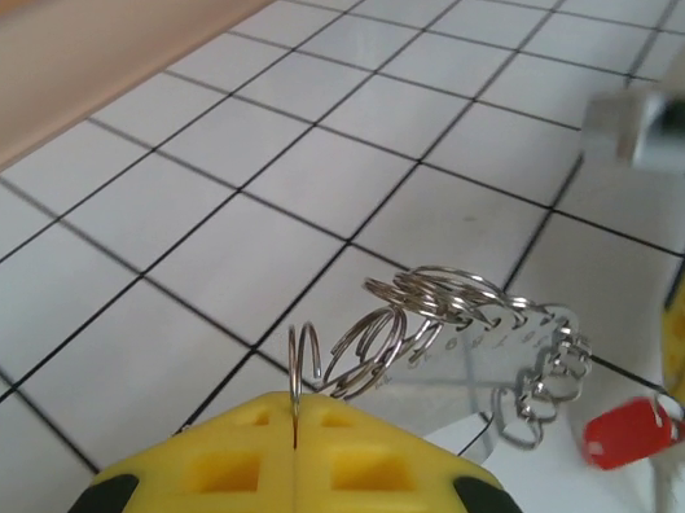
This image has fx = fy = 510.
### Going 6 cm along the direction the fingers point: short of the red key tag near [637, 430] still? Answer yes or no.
Yes.

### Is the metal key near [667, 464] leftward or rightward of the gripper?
Measured against the claw, the metal key near [667, 464] lies right.

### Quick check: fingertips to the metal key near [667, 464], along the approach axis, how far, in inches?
The metal key near [667, 464] lies ahead of the gripper tips, along the gripper axis, by 3.7 in.

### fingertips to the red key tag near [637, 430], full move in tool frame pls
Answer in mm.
In the end effector's frame, the offset from the fingertips to the red key tag near [637, 430] is 145 mm right, 97 mm down and 86 mm forward.

